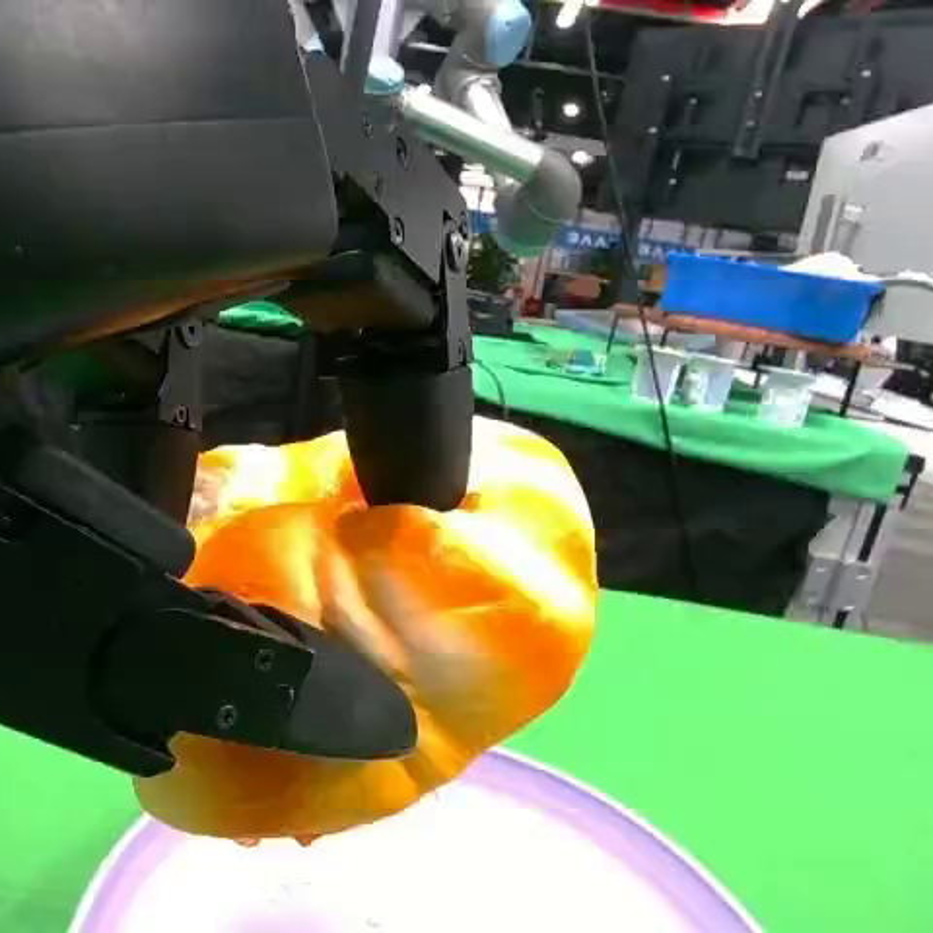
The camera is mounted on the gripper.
**How far is the roll from where the picture was taken? I need it in centimeters.**
Estimated at 13.9 cm.

**How broad is the blue bin? I need it in centimeters.**
7.5 cm or so.

**For my depth test, please say which of the plate and the blue bin is the farther object.**
The blue bin is deeper.

